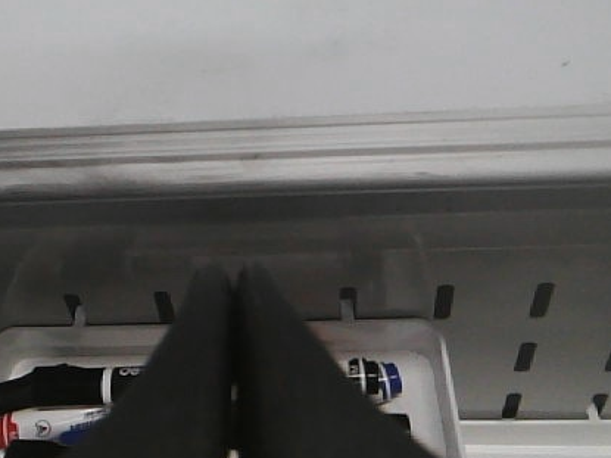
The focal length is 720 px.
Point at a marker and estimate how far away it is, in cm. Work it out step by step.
Location: (65, 385)
Edge pixels: (65, 364), (69, 405)
Apparent size = sqrt((69 - 65)^2 + (405 - 364)^2) = 41 px
Actual size ≈ 1.7 cm
Depth = focal length * actual size / apparent size = 720 * 1.7 / 41 = 29.9 cm
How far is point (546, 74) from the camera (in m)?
0.192
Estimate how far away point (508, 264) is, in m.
0.286
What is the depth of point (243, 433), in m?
0.099
